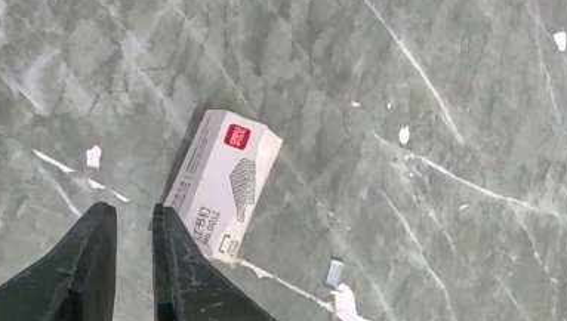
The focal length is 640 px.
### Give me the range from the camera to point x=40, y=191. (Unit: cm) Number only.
22.7

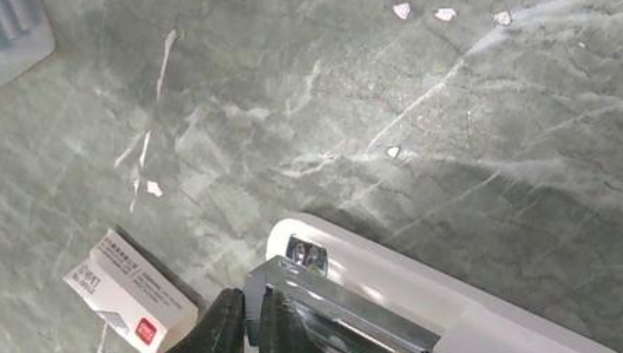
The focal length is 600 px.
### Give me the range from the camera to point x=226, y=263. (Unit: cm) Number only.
21.6

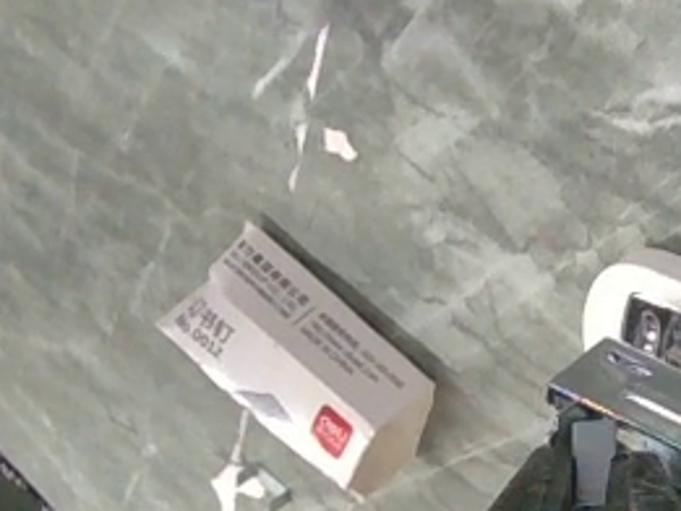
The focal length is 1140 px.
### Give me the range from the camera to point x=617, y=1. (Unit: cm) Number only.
15.6

